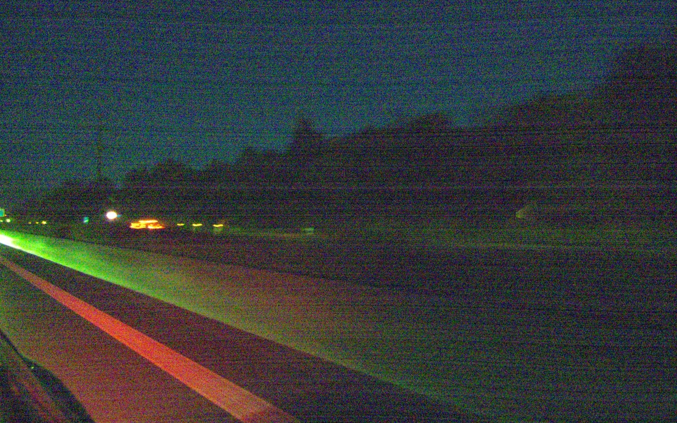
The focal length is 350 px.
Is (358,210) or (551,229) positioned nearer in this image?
(551,229)

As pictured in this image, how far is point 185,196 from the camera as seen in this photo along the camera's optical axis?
6177 cm

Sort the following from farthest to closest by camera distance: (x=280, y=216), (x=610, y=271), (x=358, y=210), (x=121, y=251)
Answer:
(x=280, y=216), (x=358, y=210), (x=121, y=251), (x=610, y=271)

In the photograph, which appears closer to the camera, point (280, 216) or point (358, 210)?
point (358, 210)

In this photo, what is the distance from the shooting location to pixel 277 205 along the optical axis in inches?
1664

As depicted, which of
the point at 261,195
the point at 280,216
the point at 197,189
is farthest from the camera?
the point at 197,189

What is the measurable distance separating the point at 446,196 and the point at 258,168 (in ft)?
105

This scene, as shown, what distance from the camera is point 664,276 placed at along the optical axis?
2417 millimetres

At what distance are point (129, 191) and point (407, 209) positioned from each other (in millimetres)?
71893

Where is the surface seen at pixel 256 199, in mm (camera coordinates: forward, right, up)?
(45727, -10040, 1410)

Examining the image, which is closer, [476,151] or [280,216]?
[476,151]

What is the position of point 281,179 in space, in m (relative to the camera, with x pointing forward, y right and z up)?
(46.81, -6.86, 4.01)

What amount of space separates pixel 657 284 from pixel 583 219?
23517mm

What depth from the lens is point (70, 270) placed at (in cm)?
1017

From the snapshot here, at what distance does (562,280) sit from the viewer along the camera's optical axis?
2.85 meters

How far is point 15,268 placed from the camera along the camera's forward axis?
1093 centimetres

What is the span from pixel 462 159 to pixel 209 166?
5262cm

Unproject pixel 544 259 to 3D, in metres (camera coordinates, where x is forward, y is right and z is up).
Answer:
(3.26, 1.96, -0.45)

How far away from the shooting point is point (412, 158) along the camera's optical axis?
35.3 meters

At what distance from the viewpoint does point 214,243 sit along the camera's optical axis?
270 inches

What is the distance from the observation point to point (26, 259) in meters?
13.5

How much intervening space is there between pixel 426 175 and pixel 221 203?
3167 centimetres

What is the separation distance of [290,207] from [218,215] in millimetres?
15519
